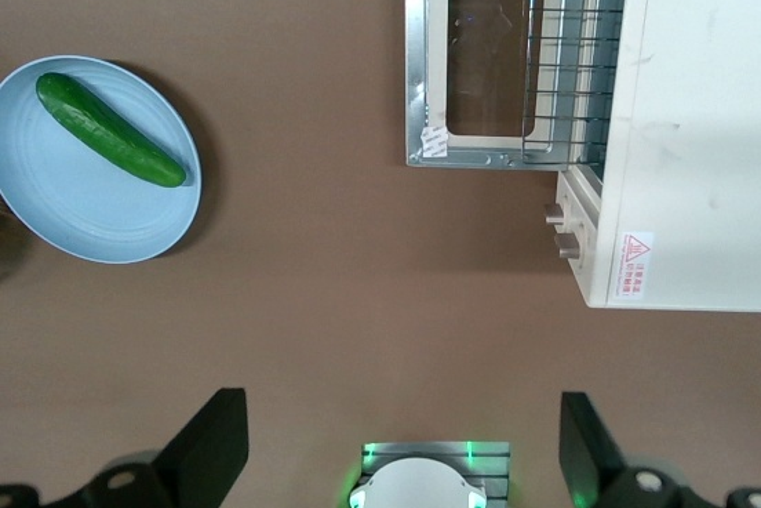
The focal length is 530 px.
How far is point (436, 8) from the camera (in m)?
0.493
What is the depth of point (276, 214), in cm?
59.9
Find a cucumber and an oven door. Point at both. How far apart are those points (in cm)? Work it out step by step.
Cucumber: at (106, 129), depth ≈ 52.9 cm
Oven door: at (490, 17), depth ≈ 52.8 cm
Difference across the image ≈ 40.0 cm
Depth difference = 52.9 - 52.8 = 0.1 cm
Total distance = sqrt(difference across the image^2 + depth difference^2) = sqrt(40.0^2 + 0.1^2) = 40.0 cm
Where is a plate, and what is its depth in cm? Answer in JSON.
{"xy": [54, 209], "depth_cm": 59.1}
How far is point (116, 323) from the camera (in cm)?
65.1
